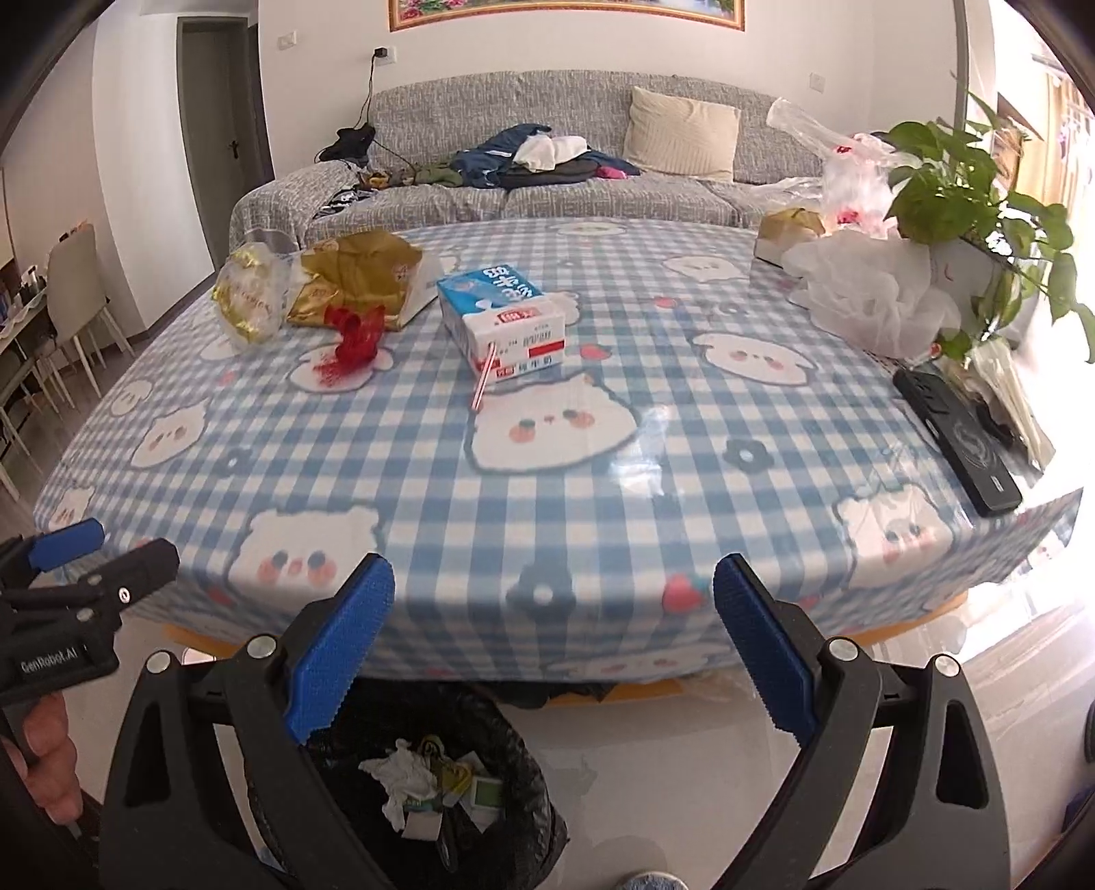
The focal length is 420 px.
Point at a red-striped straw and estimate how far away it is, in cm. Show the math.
Location: (492, 353)
Opposite edges: (473, 412), (495, 344)
Span in the image = sqrt((495 - 473)^2 + (412 - 344)^2) = 71 px
True span ≈ 4.6 cm
Distance = focal length * true span / span in the image = 420 * 4.6 / 71 = 27.2 cm
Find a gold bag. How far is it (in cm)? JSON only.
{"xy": [363, 270], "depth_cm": 36.2}
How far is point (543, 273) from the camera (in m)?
0.43
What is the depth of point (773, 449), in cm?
23.9
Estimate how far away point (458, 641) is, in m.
0.20
